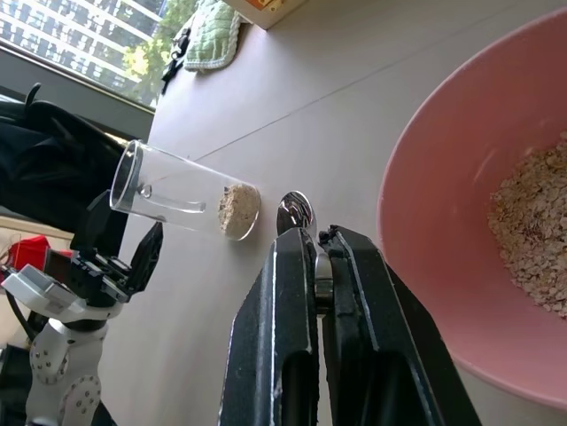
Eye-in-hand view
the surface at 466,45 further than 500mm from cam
no
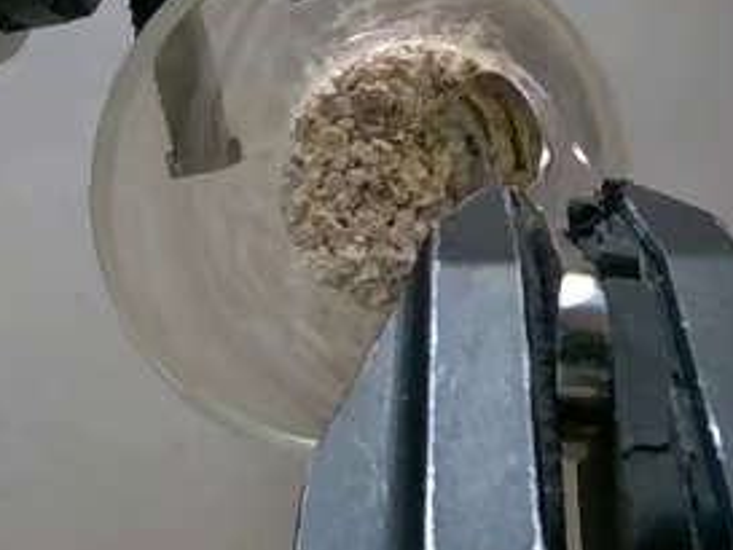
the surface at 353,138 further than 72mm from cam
yes
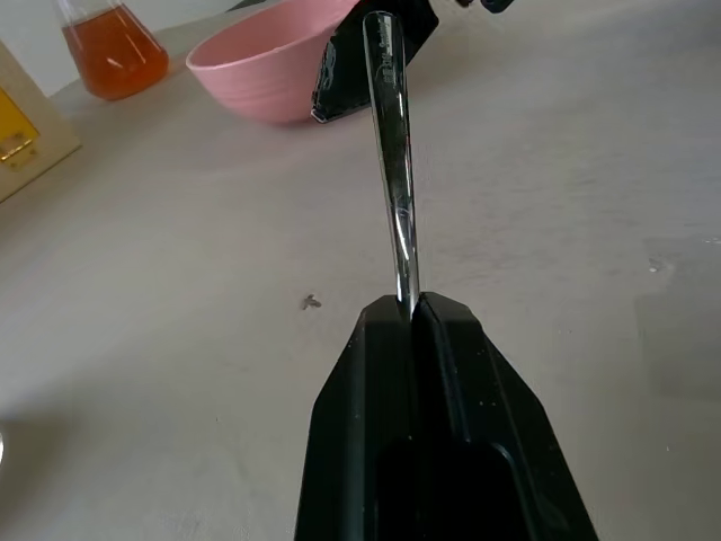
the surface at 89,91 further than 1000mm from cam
no
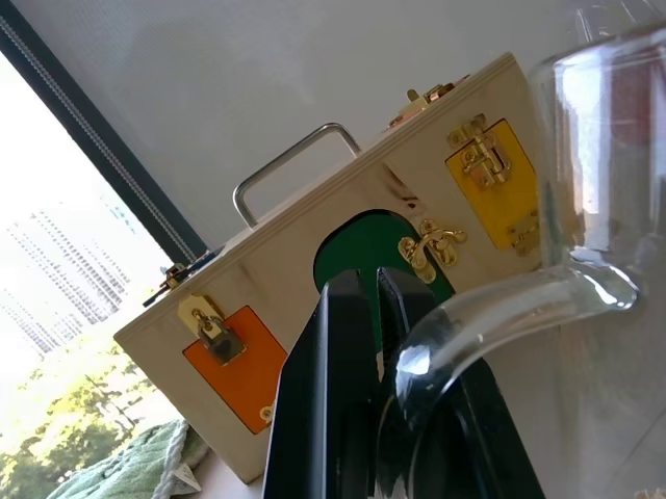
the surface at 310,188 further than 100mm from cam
yes
